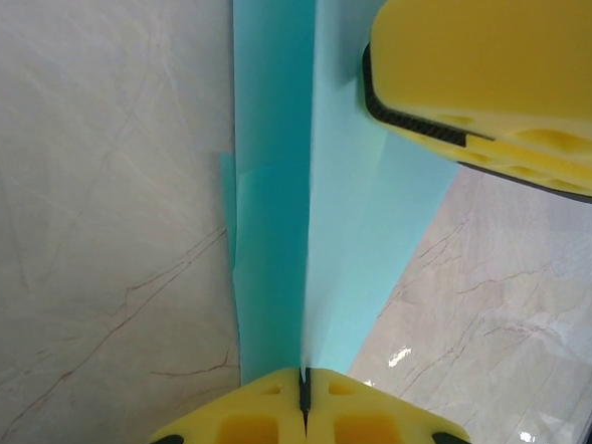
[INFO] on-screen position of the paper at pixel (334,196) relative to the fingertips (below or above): above
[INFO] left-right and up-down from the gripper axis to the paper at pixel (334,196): right 0.6 centimetres / up 4.2 centimetres
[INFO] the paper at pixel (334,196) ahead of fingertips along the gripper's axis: 1.9 centimetres
